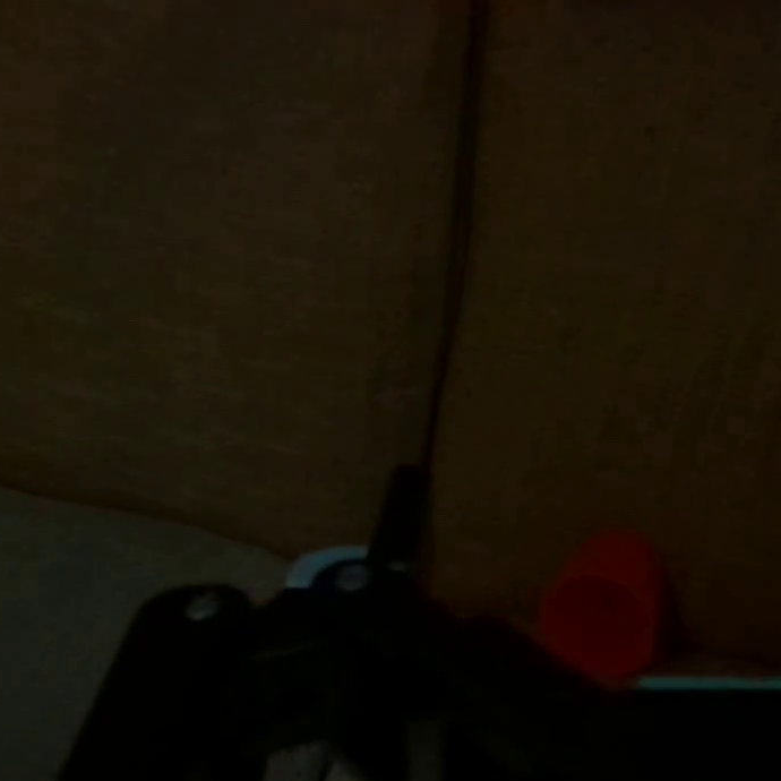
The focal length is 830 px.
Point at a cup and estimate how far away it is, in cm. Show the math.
Position in the image: (606, 606)
Edges: (562, 569), (665, 645)
Apparent size = √((665 - 562)² + (645 - 569)²) = 128 px
Actual size ≈ 8.9 cm
Depth = focal length · actual size / apparent size = 830 · 8.9 / 128 = 57.7 cm
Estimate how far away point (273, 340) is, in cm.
62.4
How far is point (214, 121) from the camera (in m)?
0.594
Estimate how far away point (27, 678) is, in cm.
53.1
